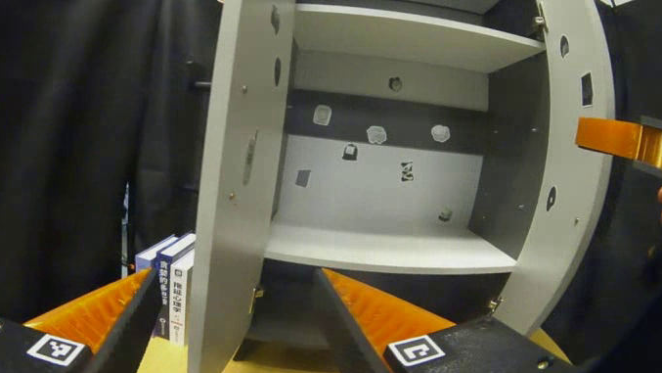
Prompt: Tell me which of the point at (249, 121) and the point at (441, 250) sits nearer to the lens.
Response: the point at (249, 121)

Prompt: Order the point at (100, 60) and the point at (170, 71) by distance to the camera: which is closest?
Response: the point at (100, 60)

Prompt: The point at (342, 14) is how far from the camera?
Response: approximately 435 millimetres

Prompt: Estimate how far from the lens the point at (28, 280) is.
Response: approximately 394 millimetres

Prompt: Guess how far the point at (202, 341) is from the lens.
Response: approximately 226 millimetres

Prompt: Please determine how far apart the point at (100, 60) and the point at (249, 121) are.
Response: approximately 567 millimetres

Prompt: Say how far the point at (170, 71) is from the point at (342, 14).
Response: approximately 552 millimetres

